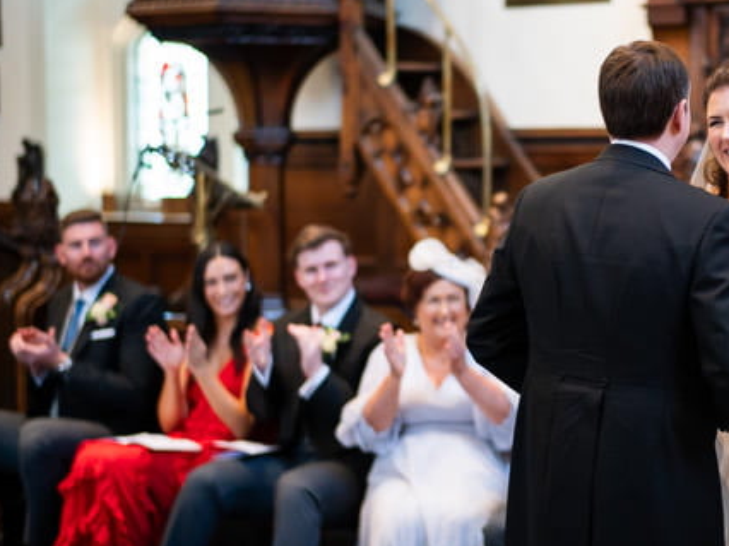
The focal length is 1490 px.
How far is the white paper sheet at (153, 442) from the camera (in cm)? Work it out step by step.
Opposite edges: (113, 439), (203, 446)
True size ≈ 32.7 cm
Size in pixels = √((203 - 113)² + (446 - 439)²) = 90 px
Distance from the camera = focal length · true size / size in pixels = 1490 · 32.7 / 90 = 541.4 cm
